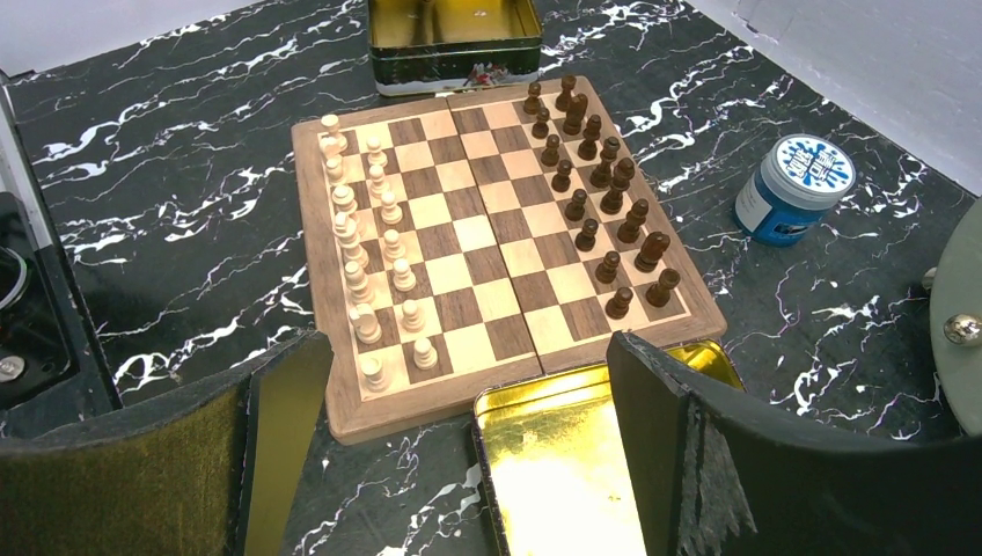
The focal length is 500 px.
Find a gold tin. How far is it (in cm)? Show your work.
Location: (452, 45)
Edge pixels: (371, 48), (540, 48)
Size in pixels = 540 - 371 = 169 px
Actual size: about 16.0 cm
Distance from the camera = focal length * actual size / size in pixels = 500 * 16.0 / 169 = 47.3 cm
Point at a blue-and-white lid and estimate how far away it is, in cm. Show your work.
Location: (813, 162)
Edge pixels: (775, 149), (854, 180)
Size in pixels = sqrt((854 - 775)^2 + (180 - 149)^2) = 85 px
Actual size: about 6.2 cm
Distance from the camera = focal length * actual size / size in pixels = 500 * 6.2 / 85 = 36.5 cm
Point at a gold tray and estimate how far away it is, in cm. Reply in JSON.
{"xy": [547, 433], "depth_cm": 34.1}
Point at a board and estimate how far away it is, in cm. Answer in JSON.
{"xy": [510, 294], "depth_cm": 37.0}
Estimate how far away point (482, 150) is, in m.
0.441
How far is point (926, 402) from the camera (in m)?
0.367
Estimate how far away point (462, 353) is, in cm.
34.6
